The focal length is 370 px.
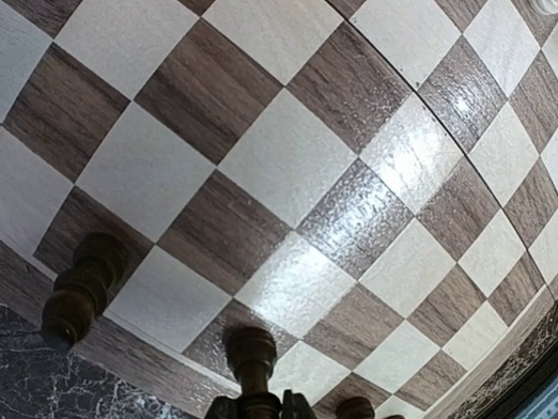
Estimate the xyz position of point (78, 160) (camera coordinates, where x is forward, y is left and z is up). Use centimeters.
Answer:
(9.4, 5.7, 1.4)

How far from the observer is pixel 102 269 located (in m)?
0.091

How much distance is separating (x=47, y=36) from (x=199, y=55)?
4.5 centimetres

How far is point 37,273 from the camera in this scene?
0.101 metres

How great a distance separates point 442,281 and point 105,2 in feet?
0.484

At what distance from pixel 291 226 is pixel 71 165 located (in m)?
0.069

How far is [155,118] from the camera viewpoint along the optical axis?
0.095 m

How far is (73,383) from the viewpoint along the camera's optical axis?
151 millimetres

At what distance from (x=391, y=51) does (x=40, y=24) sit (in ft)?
0.341

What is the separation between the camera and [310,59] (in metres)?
0.098

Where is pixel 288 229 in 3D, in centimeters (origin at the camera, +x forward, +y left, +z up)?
(11.3, -0.3, -0.6)

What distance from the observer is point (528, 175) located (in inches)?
4.93

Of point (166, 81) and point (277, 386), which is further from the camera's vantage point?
point (277, 386)

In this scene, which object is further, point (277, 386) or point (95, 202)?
point (277, 386)

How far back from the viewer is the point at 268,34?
0.094m

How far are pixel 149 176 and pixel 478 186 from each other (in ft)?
0.369

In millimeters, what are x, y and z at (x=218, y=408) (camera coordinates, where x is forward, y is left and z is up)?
(81, 14, -49)

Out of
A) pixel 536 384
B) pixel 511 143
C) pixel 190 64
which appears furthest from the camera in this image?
pixel 536 384

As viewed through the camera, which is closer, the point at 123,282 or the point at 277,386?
the point at 123,282

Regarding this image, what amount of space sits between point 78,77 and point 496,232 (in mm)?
156

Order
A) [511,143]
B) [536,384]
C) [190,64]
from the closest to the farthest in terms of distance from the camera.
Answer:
[190,64] < [511,143] < [536,384]

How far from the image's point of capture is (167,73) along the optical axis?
9.2 centimetres

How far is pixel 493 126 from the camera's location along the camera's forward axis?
11.5 cm
